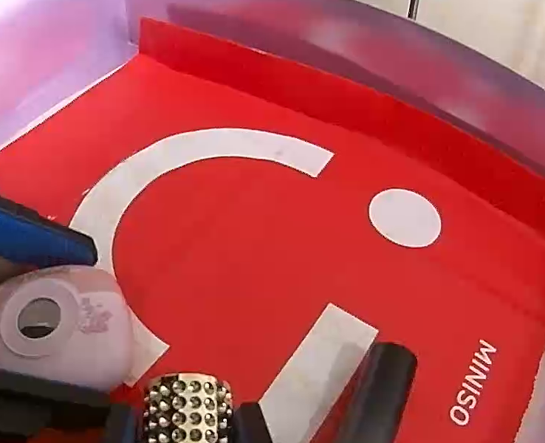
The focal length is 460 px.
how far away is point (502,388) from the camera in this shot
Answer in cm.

14.2 centimeters

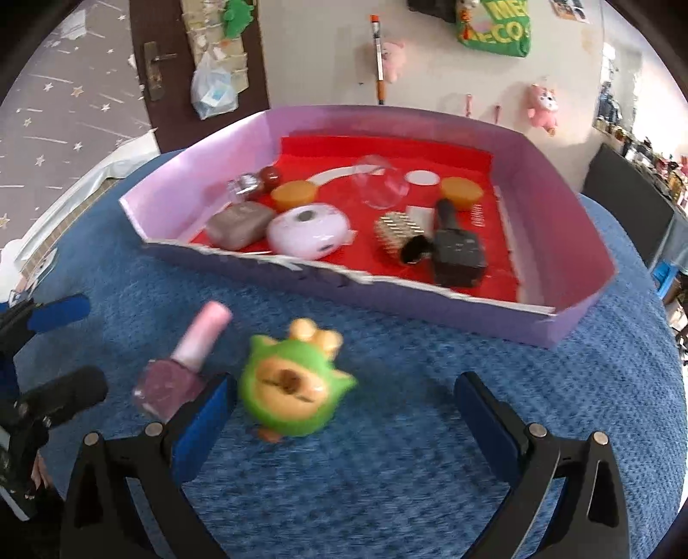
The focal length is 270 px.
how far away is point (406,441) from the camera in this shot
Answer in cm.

10.3 centimeters

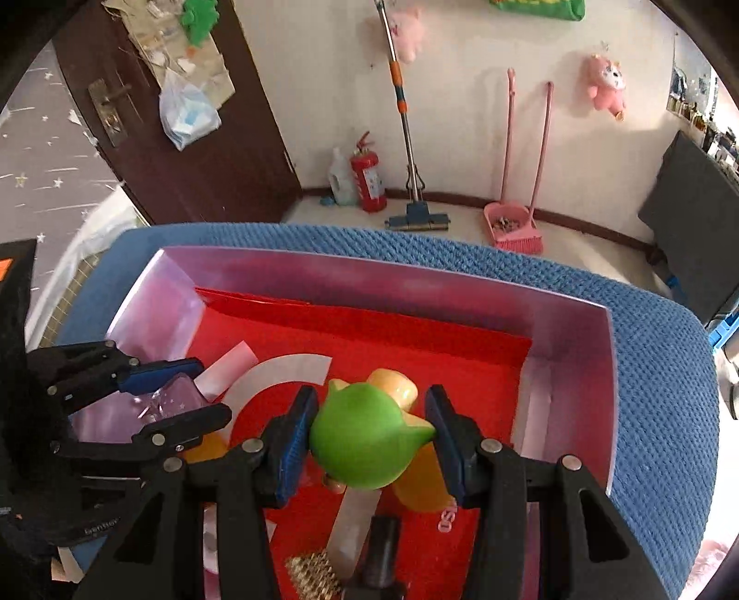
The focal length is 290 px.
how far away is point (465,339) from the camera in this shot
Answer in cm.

15.5 centimeters

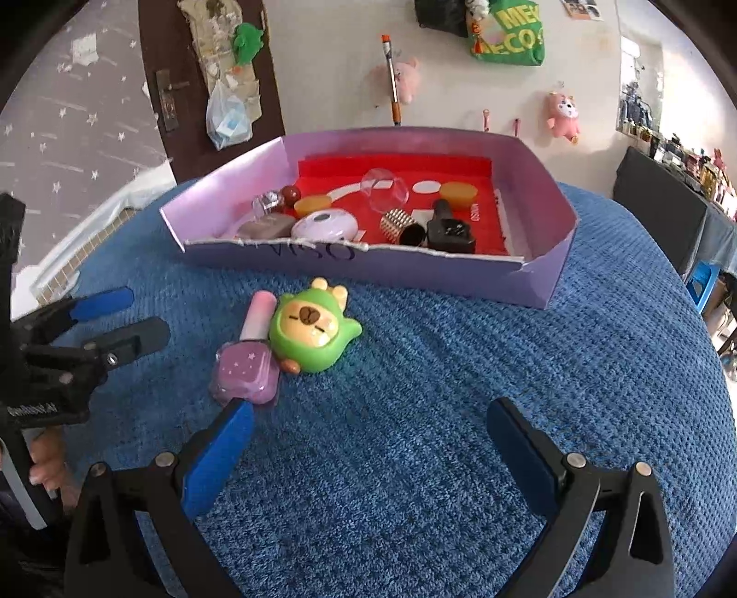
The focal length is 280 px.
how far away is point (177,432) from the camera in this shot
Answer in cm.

12.7 centimeters

